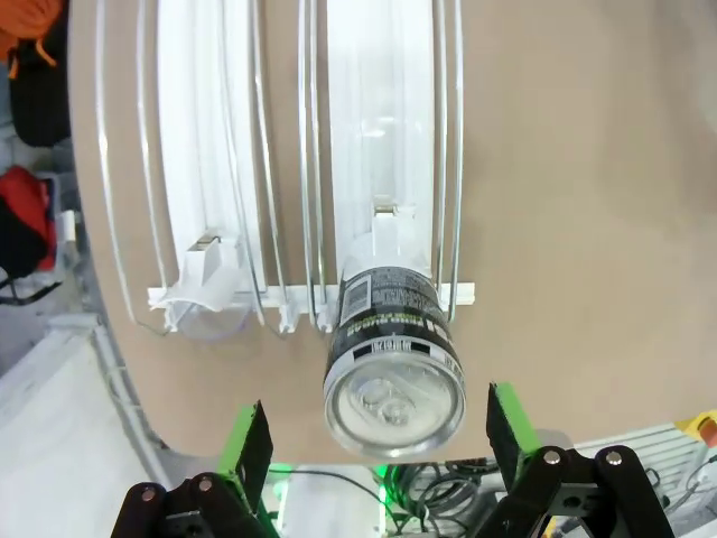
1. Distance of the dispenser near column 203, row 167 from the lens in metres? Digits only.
0.258
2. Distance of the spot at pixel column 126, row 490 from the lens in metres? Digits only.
1.422
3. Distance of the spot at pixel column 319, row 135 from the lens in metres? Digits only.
0.250
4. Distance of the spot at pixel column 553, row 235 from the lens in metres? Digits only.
0.272
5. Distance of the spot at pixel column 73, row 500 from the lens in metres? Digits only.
1.093
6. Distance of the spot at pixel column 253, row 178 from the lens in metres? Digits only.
0.259
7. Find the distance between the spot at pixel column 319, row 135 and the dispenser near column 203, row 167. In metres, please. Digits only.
0.083
